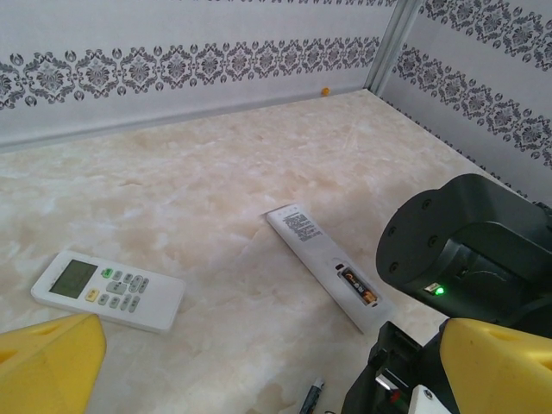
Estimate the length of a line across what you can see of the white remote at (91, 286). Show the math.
True span ≈ 13.1 cm
Edges: (43, 273), (177, 309)
Apparent span = sqrt((177 - 43)^2 + (309 - 273)^2) = 139 px
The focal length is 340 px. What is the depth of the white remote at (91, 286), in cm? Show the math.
Distance = focal length * true span / apparent span = 340 * 13.1 / 139 = 32.0 cm
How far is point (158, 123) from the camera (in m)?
0.561
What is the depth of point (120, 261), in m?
0.358
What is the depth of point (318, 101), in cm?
70.9
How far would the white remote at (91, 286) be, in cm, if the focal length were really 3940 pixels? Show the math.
Distance = focal length * true span / apparent span = 3940 * 13.1 / 139 = 371.3 cm
